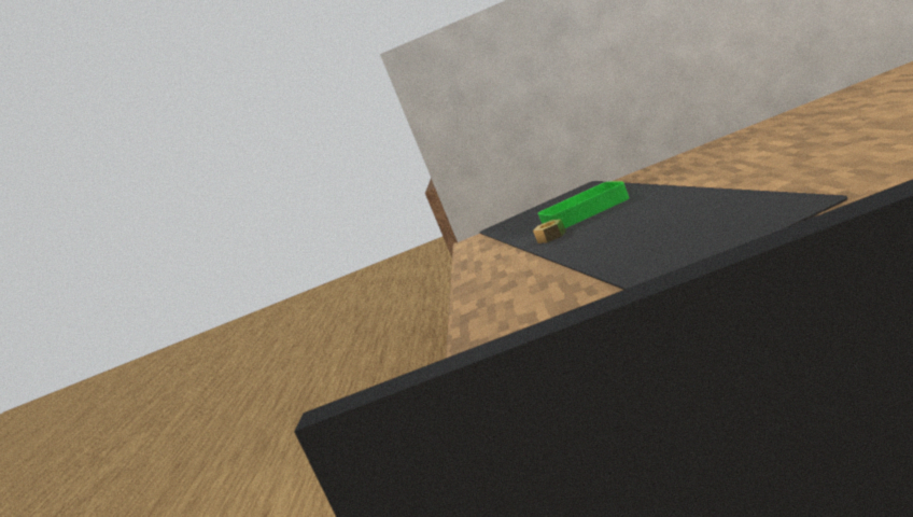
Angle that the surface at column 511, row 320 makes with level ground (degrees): 0
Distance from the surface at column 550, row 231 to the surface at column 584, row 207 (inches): 3.2
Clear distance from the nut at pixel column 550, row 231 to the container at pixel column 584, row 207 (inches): 0.3
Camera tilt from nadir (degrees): 79
